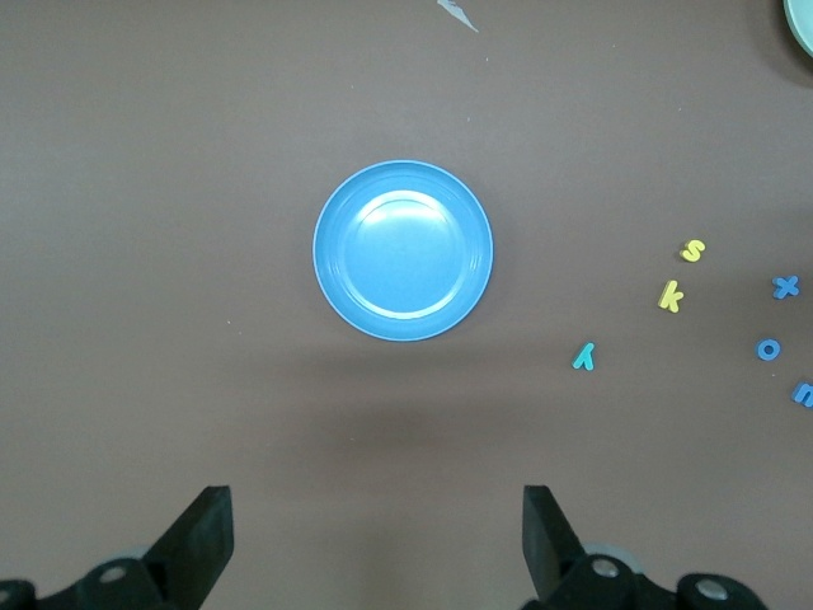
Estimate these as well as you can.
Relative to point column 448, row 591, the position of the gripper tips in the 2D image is higher.
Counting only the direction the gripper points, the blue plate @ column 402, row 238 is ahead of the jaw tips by 0.403 meters.
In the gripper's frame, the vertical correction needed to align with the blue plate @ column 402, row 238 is 0.109 meters up.
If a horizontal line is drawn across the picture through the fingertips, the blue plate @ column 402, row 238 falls above it.
